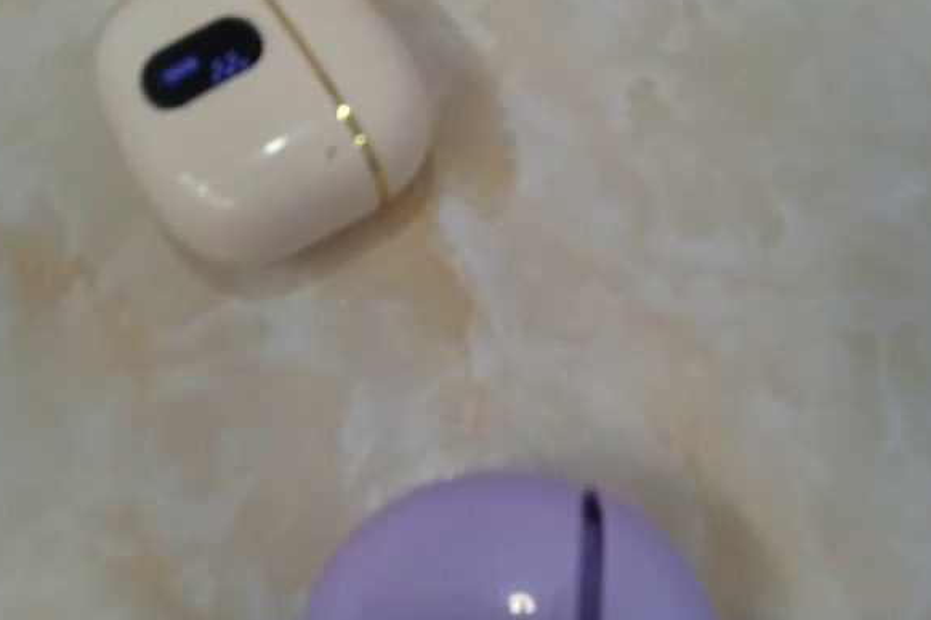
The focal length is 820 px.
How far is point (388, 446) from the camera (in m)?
0.11
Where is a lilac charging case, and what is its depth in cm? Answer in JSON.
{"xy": [487, 579], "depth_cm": 8.6}
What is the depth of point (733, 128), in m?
0.13
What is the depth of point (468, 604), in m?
0.09
